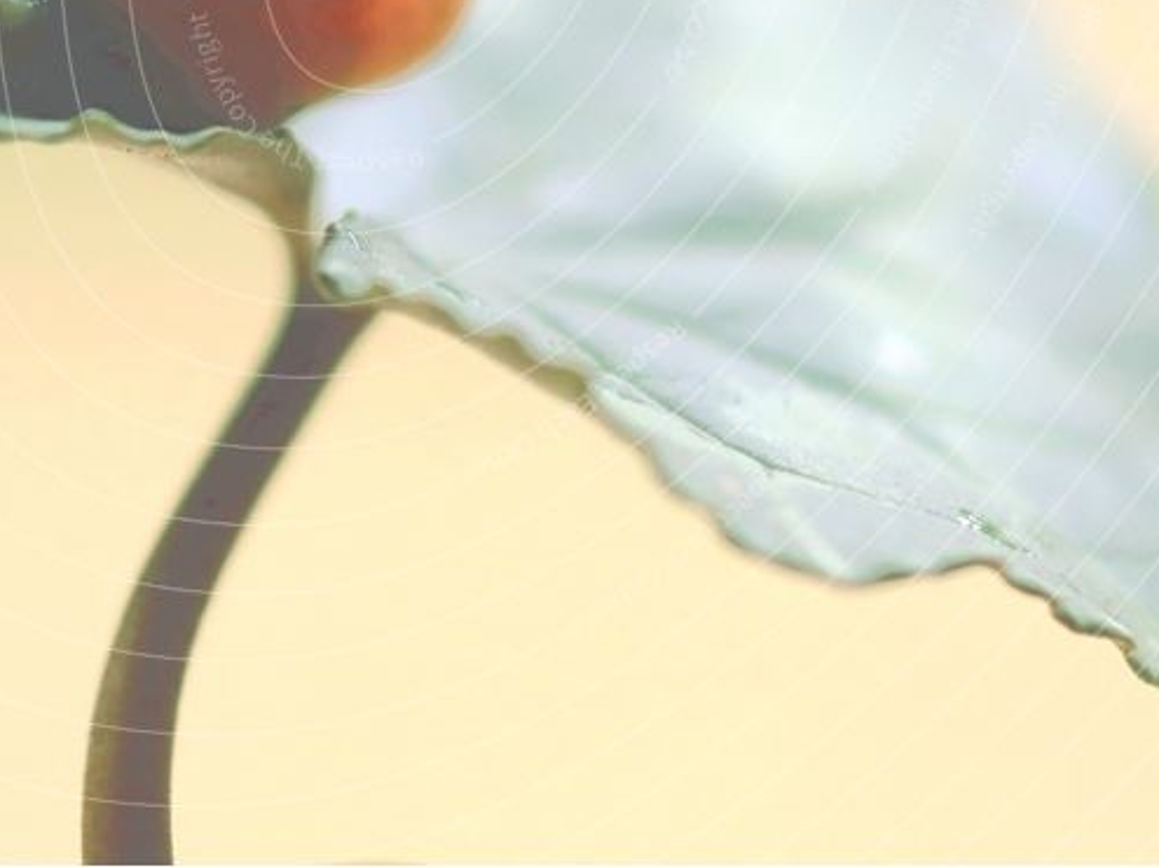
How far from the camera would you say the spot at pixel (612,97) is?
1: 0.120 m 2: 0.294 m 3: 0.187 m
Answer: 1: 0.120 m
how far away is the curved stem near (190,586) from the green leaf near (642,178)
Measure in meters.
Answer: 0.021 m
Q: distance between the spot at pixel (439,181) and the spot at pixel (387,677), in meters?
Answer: 0.018 m
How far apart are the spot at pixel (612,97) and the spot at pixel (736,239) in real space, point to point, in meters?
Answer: 0.007 m
